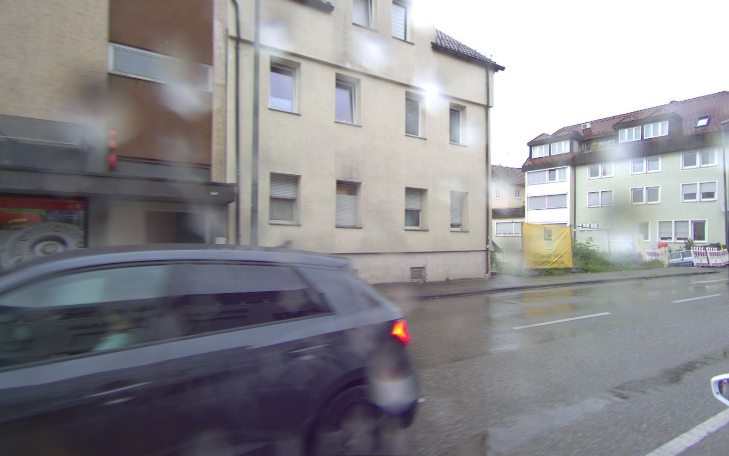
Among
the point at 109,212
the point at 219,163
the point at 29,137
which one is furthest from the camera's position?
the point at 219,163

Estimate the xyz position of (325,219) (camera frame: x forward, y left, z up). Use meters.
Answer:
(10.47, 1.17, 0.31)

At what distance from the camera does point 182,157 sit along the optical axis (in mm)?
8828

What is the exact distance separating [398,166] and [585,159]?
1341 inches

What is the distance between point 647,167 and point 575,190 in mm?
6473

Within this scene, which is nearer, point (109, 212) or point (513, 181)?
point (109, 212)

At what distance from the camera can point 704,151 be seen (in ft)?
103

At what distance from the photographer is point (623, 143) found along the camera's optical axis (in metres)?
35.2

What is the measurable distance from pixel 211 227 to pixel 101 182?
2.45 meters

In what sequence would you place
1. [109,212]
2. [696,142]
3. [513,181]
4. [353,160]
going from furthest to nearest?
1. [513,181]
2. [696,142]
3. [353,160]
4. [109,212]

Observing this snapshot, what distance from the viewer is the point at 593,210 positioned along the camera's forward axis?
3775 centimetres

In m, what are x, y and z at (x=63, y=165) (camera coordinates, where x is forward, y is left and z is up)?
(6.85, 5.56, 1.14)

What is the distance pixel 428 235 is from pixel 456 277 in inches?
73.1

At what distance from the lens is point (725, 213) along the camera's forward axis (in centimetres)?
2994

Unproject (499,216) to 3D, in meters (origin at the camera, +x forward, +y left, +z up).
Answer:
(46.44, -16.42, 1.69)

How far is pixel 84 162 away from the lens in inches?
289

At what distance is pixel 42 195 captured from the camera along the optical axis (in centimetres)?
741

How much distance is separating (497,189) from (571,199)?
57.4ft

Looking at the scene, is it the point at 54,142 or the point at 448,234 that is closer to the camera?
the point at 54,142

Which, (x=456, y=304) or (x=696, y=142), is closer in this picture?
(x=456, y=304)

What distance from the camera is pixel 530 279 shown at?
12.9 meters

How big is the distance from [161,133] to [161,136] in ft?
0.32

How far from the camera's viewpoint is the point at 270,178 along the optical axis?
32.7 feet
